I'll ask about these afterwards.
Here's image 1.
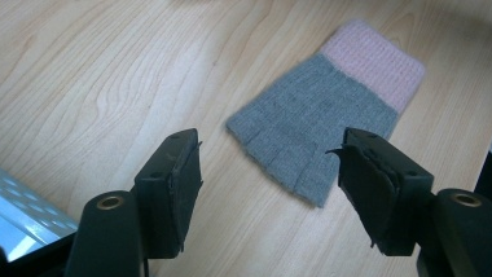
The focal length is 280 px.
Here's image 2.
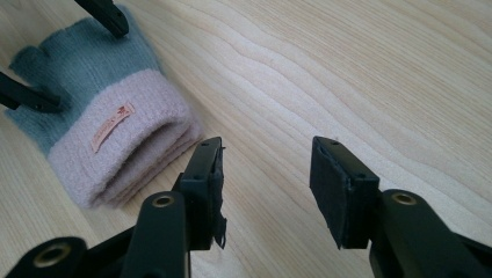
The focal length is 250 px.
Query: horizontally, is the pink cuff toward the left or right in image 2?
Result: Left
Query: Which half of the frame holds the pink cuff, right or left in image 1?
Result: Right
